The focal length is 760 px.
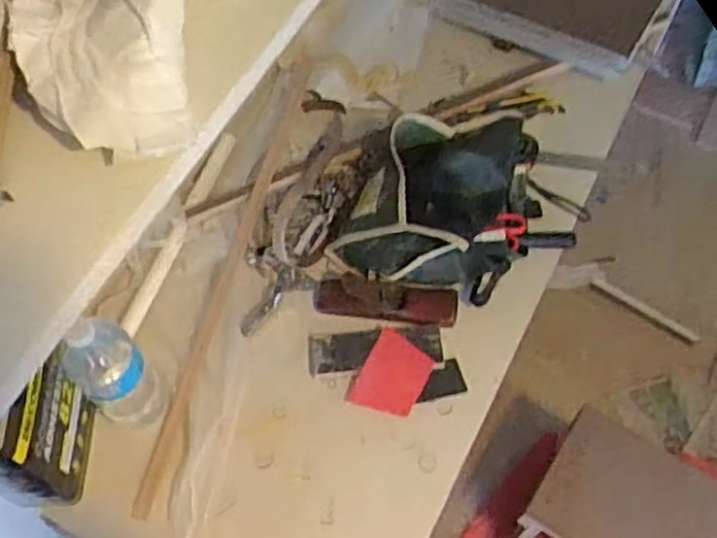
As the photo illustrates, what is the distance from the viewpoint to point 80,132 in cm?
42.9

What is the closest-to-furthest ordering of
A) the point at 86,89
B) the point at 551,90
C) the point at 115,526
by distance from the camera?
the point at 86,89 → the point at 115,526 → the point at 551,90

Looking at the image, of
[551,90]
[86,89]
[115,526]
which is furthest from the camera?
[551,90]

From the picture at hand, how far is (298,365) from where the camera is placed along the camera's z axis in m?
1.043

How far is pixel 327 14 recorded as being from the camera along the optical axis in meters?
1.316

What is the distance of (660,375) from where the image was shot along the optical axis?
1992 mm

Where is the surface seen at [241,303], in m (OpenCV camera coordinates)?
(-0.165, 0.049, 1.071)

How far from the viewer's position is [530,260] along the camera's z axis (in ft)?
3.573

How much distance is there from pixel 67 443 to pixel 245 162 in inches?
19.61

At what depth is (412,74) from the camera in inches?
50.50

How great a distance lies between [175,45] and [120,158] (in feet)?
0.256

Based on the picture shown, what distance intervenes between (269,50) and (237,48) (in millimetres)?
21

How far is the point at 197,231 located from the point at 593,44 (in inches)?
26.96

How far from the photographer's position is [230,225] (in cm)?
110.9

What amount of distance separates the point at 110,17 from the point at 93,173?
0.089 metres

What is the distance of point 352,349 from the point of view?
3.408 ft

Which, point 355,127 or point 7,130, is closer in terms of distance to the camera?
point 7,130

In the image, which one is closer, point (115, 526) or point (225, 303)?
point (115, 526)

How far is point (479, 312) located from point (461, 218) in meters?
0.134

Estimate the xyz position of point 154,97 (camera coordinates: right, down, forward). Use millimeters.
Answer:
(-117, -99, 437)

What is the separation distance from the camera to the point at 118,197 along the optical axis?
43.3 cm

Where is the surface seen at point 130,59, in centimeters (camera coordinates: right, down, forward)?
(-13.0, -11.9, 43.2)
